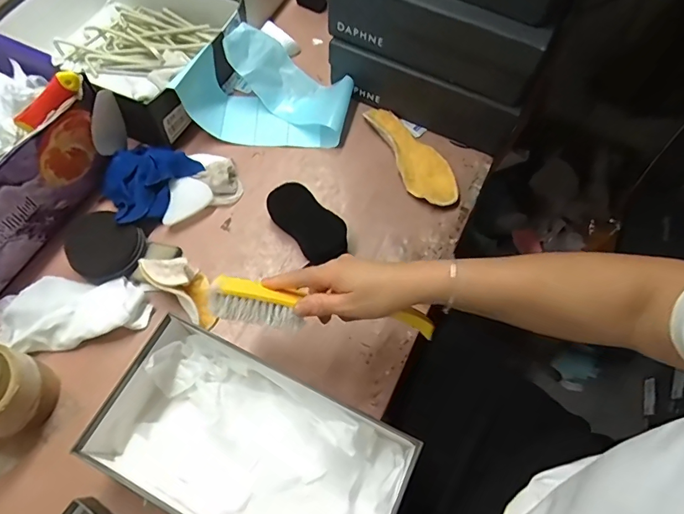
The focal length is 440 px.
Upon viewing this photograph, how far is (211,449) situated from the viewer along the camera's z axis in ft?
1.55

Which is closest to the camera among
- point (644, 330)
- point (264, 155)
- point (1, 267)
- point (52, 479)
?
point (644, 330)

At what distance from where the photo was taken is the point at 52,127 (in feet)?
1.68

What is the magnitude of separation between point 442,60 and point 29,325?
61.9 centimetres

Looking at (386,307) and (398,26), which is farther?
(398,26)

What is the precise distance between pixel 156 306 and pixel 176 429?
0.16 meters

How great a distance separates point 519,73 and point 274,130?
0.36 meters

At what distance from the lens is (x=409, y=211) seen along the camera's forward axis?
2.070 ft

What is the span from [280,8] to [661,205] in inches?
40.48

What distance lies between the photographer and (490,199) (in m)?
1.12

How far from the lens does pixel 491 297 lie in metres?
0.40

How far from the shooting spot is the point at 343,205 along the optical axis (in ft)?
2.09

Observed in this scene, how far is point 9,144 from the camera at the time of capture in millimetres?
476

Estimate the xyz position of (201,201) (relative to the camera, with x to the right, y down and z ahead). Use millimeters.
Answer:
(-200, -78, 622)

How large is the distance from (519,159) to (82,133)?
2.460ft

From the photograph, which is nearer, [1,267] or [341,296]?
[341,296]

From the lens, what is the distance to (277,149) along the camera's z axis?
0.67 metres

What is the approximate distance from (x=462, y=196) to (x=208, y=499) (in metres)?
0.50

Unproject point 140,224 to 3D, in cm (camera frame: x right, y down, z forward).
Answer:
(-27.1, -4.4, 58.9)

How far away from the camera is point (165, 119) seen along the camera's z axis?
2.034 feet

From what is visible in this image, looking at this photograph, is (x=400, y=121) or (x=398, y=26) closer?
(x=398, y=26)

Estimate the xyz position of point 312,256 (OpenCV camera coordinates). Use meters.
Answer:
(-0.040, -0.001, 0.585)

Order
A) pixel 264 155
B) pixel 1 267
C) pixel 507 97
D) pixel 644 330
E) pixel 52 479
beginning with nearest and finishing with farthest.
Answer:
pixel 644 330 → pixel 52 479 → pixel 1 267 → pixel 507 97 → pixel 264 155
